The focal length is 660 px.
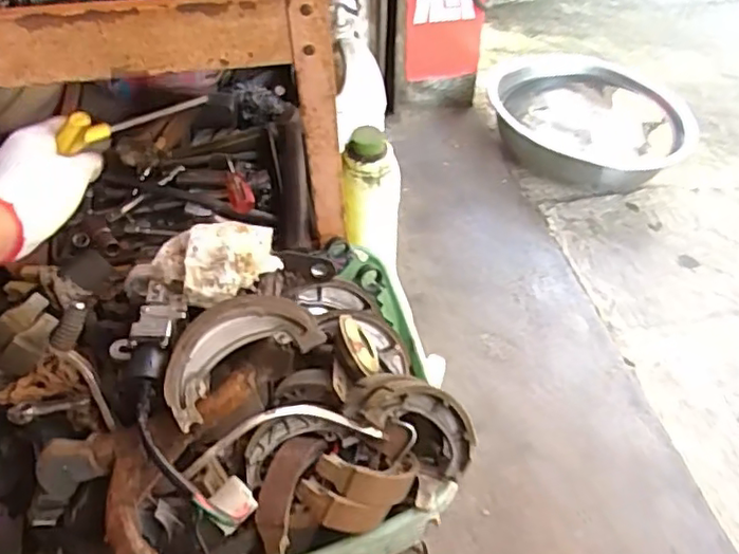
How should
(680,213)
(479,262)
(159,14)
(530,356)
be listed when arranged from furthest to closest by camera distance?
(680,213), (479,262), (530,356), (159,14)

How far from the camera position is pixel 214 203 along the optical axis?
2.749ft

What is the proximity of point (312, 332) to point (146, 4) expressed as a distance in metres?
0.292

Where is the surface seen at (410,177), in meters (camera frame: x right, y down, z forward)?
(0.070, -0.167, 1.093)

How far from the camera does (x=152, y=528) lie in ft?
1.744

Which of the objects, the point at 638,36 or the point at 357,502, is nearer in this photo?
the point at 357,502

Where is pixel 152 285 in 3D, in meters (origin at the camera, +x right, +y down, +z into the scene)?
(-0.176, 0.007, 0.547)

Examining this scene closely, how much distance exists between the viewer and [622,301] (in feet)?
3.057

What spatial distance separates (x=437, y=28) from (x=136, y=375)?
83.1 centimetres

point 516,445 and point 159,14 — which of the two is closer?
point 159,14

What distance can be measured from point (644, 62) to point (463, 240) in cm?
87.5

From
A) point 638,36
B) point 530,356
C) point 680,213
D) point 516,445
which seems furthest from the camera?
point 638,36

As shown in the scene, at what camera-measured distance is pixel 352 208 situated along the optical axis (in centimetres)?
76.3

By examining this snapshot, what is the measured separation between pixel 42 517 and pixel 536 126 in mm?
971

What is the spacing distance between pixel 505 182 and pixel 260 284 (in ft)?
2.073

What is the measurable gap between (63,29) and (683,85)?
4.566 ft

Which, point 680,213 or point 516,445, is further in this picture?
point 680,213

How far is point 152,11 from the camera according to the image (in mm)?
532

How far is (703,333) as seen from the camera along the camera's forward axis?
89.1cm

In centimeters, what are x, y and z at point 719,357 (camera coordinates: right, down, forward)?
(47.4, 11.0, 86.1)

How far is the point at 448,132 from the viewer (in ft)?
3.887

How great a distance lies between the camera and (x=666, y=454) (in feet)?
2.490

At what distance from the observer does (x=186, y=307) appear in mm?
537
